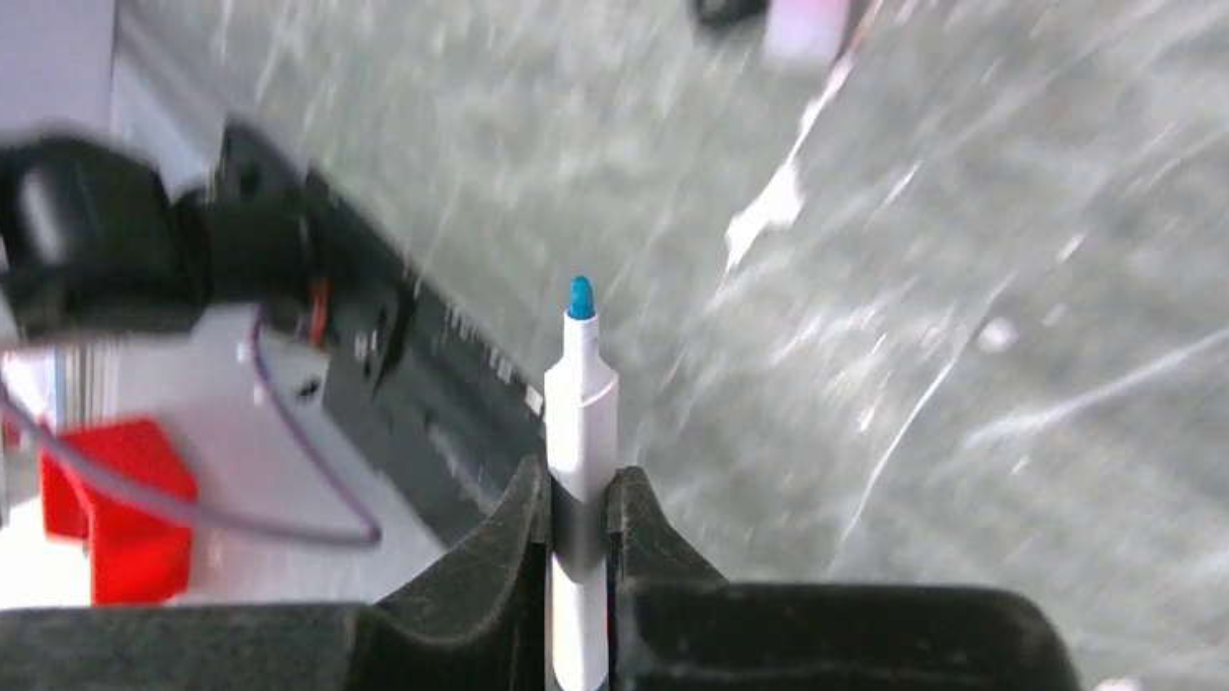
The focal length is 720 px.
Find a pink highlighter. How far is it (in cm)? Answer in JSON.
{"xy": [802, 50], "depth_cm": 21.0}
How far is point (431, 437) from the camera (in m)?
0.37
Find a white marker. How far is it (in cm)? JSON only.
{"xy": [578, 386], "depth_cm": 12.4}
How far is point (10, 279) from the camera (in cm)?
28.3
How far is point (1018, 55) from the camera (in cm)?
18.7
